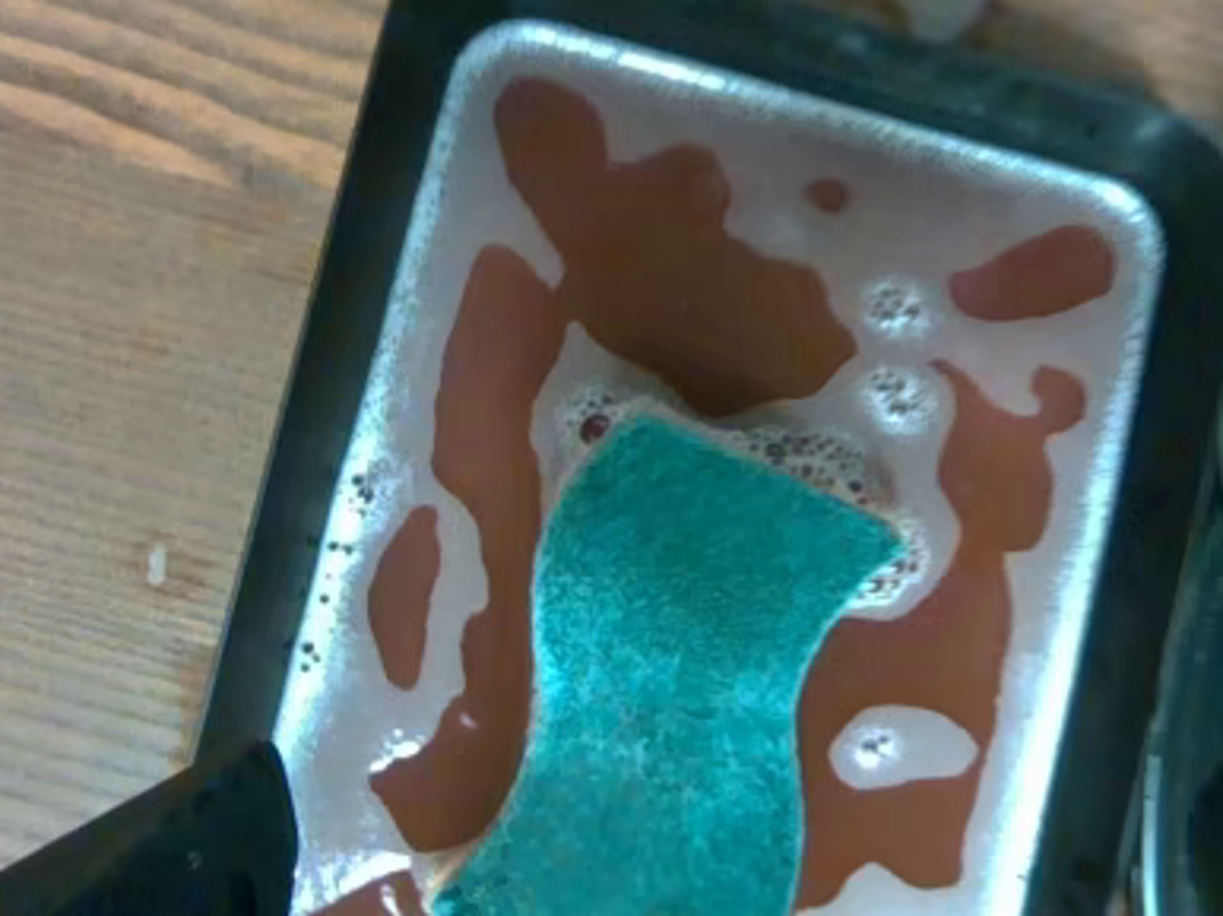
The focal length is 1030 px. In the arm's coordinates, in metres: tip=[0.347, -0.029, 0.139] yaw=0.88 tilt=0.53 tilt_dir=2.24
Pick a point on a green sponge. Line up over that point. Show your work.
Green sponge: pixel (708, 562)
Spot straight below the gripper: (671, 634)
Error right in the picture ≈ 0.008 m
Error up in the picture ≈ 0.014 m
Picture right, in the arm's axes = (cos(yaw), sin(yaw)) = (cos(0.88), sin(0.88)) = (0.637, 0.771)
Picture up, in the arm's axes = (-sin(yaw), cos(yaw)) = (-0.771, 0.637)
Move = error right · picture right + error up · picture up = 0.008 · (0.637, 0.771) + 0.014 · (-0.771, 0.637) = (-0.006, 0.015) m
Goal = tip + move = (0.347, -0.029) + (-0.006, 0.015) = (0.341, -0.014) m
Length of the move = √((-0.006)² + 0.015²) = 0.016 m
Lined up already (within 0.02 m)? 0.016 < 0.02, so yes
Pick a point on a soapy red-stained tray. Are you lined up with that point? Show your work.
Soapy red-stained tray: pixel (714, 204)
Spot straight below the gripper: (671, 634)
Error right in the picture ≈ 0.010 m
Error up in the picture ≈ 0.098 m
Picture right, in the arm's axes = (cos(yaw), sin(yaw)) = (cos(0.88), sin(0.88)) = (0.637, 0.771)
Picture up, in the arm's axes = (-sin(yaw), cos(yaw)) = (-0.771, 0.637)
Move = error right · picture right + error up · picture up = 0.010 · (0.637, 0.771) + 0.098 · (-0.771, 0.637) = (-0.069, 0.070) m
Goal = tip + move = (0.347, -0.029) + (-0.069, 0.070) = (0.278, 0.041) m
Length of the move = √((-0.069)² + 0.070²) = 0.098 m
Lined up (within 0.02 m)? 0.098 ≥ 0.02, so no
